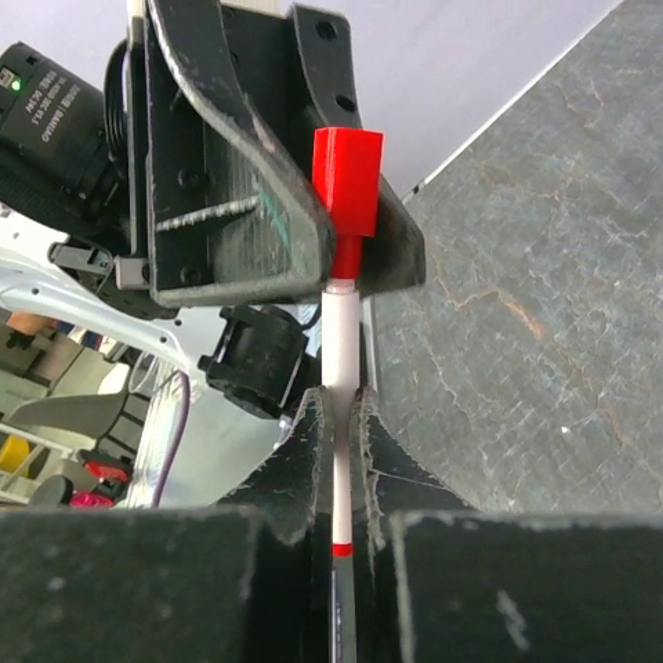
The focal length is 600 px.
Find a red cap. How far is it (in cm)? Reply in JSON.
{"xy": [348, 148], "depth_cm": 13.4}
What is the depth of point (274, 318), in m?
0.52
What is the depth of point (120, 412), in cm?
286.2
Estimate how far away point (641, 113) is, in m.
0.46
